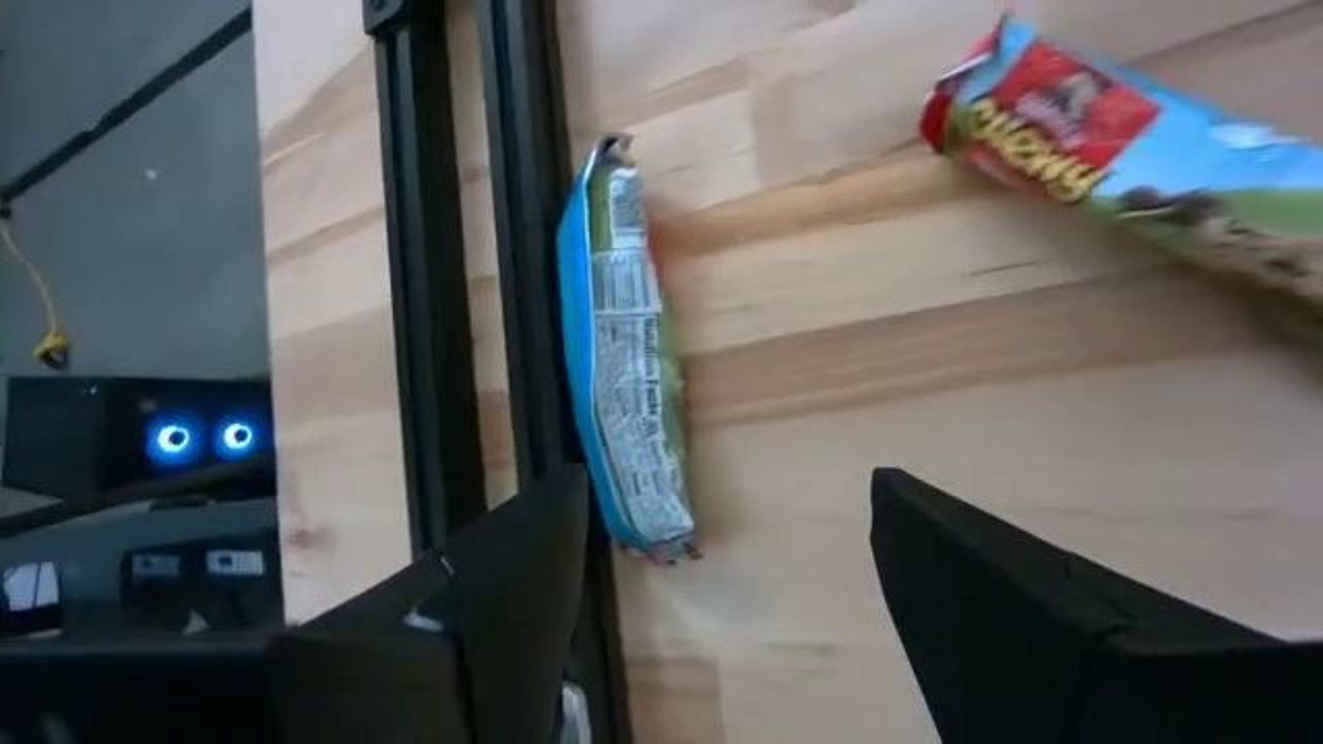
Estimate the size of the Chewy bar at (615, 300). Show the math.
Actual size ≈ 12.2 cm
Edges: (597, 145), (645, 554)
Size in pixels = √((645 - 597)² + (554 - 145)²) = 412 px
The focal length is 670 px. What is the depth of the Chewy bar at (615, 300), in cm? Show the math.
Distance from the camera = focal length · actual size / size in pixels = 670 · 12.2 / 412 = 19.8 cm
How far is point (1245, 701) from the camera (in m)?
0.044
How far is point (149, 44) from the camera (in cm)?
222.3
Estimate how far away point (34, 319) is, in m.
2.637
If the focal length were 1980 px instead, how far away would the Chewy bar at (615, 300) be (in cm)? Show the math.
Distance from the camera = focal length · actual size / size in pixels = 1980 · 12.2 / 412 = 58.6 cm
